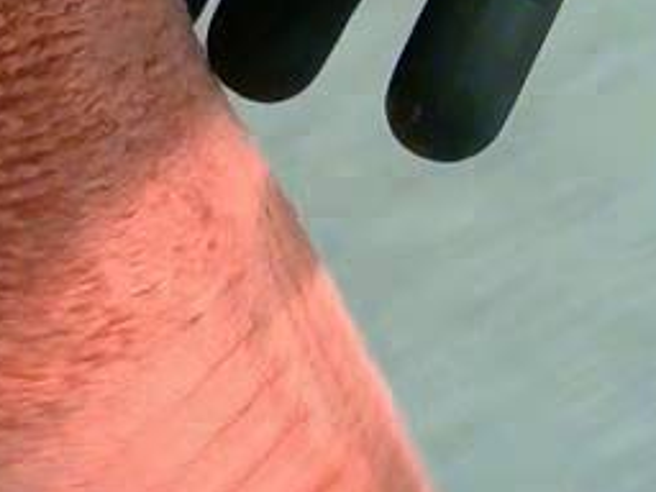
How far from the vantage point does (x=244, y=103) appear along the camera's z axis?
551 mm

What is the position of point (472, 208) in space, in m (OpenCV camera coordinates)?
(0.077, -0.022, 0.579)

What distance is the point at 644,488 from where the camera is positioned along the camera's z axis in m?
0.618

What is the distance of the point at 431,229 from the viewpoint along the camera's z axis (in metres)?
0.578

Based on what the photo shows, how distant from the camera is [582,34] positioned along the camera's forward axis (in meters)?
0.573

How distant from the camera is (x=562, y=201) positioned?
586mm

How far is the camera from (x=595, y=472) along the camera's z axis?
24.12 inches

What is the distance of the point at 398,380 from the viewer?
1.932 feet

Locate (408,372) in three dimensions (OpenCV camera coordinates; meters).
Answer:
(0.042, 0.069, 0.589)

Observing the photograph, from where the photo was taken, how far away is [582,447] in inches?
23.99

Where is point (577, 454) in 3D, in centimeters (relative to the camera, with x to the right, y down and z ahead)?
(13.4, 11.3, 61.0)

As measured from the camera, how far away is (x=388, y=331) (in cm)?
58.4
